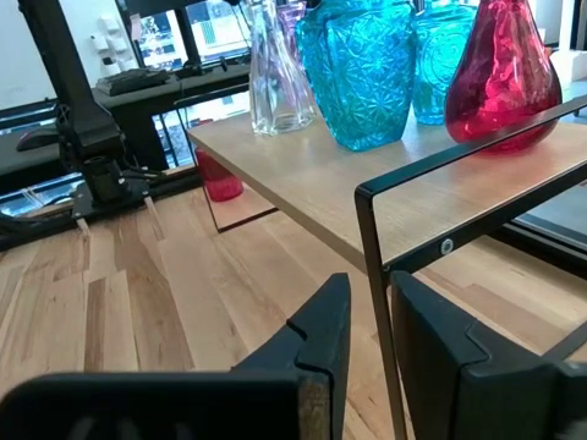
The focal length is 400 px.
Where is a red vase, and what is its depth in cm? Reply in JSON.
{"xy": [505, 87], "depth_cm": 22.7}
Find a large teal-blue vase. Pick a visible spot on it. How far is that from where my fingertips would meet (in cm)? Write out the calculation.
Where the fingertips would meet: at (371, 287), depth ≈ 10.9 cm
Large teal-blue vase: at (356, 32), depth ≈ 25.5 cm
Ahead = object depth − fingertip depth = 25.5 − 10.9 = 14.6 cm
Right of the fingertips ≈ 0.4 cm
Down from the fingertips ≈ -14.0 cm
Straight-line distance = √(ahead² + right² + down²) = √(14.6² + 0.4² + (-14.0)²) = 20.2 cm
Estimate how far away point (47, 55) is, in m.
0.547
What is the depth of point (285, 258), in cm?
46.5
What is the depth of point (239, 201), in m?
0.640
